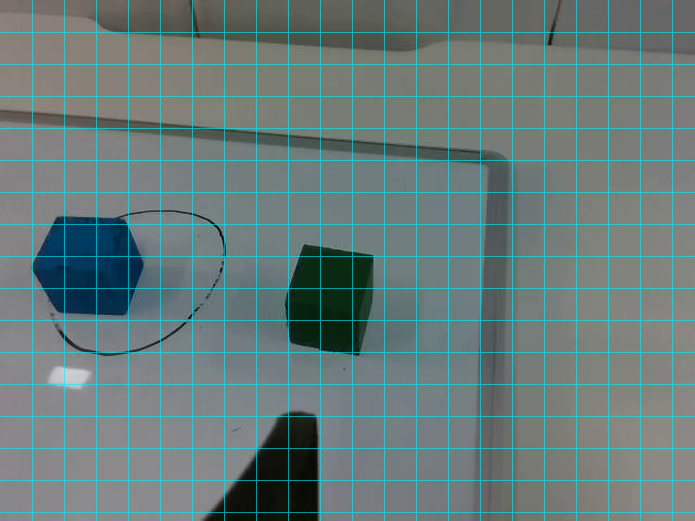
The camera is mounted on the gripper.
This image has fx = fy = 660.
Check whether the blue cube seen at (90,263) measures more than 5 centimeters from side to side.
yes
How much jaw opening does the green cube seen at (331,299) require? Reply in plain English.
My estimate is 5.6 centimeters.
